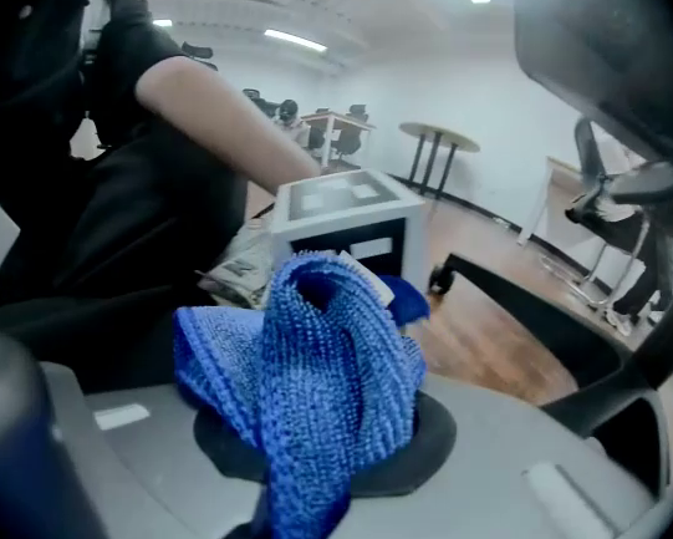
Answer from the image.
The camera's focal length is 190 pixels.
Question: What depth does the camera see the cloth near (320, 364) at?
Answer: I'd say 58 millimeters.

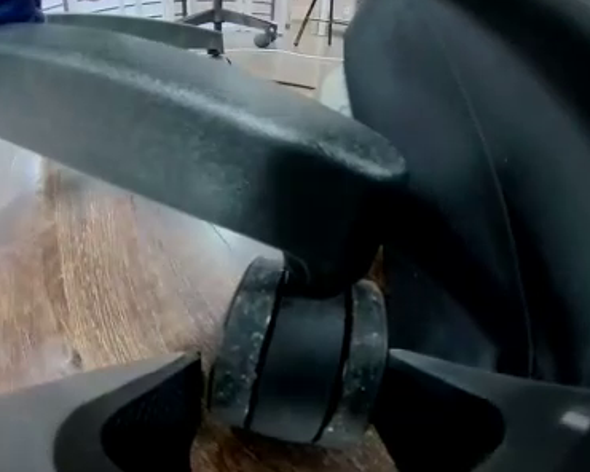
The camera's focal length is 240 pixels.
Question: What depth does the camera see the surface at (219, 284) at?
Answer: I'd say 125 millimeters.

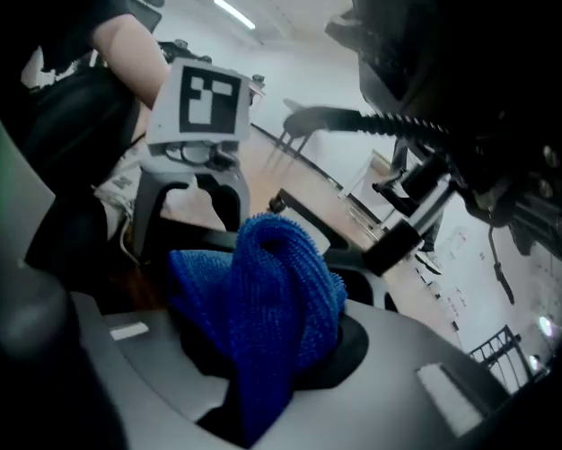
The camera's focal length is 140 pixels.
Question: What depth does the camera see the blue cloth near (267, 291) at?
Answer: I'd say 61 millimeters.

